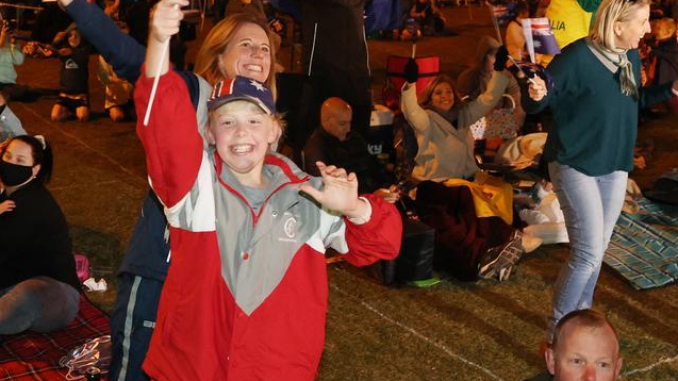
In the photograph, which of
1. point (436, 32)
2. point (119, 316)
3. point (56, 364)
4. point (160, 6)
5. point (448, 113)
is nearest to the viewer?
point (160, 6)

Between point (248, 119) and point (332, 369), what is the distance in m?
2.92

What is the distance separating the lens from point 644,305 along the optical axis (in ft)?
22.5

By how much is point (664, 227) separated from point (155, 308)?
562cm

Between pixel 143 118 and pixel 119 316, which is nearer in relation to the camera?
pixel 143 118

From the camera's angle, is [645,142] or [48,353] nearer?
[48,353]

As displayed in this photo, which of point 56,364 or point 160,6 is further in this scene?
point 56,364

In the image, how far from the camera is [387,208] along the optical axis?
10.4 ft

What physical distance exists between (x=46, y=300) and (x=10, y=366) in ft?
1.38

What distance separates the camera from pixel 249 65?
3.79 metres

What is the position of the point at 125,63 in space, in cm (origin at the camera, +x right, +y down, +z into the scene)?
(-68, -41, 327)

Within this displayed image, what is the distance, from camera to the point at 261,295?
3.08 meters

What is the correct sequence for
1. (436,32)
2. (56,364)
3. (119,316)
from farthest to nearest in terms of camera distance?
(436,32), (56,364), (119,316)

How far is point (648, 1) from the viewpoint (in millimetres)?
5325

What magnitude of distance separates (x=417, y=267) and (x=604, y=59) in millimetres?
2097

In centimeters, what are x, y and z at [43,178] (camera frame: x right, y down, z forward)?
(-172, -7, 591)

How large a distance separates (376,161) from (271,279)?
15.3 feet

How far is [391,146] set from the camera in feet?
32.0

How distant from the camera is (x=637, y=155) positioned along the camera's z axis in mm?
9648

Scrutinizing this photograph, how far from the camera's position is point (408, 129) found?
8.27 metres

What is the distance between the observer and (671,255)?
7.54 meters

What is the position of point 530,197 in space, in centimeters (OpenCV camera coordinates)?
(143, 5, 796)

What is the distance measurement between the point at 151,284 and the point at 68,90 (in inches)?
342
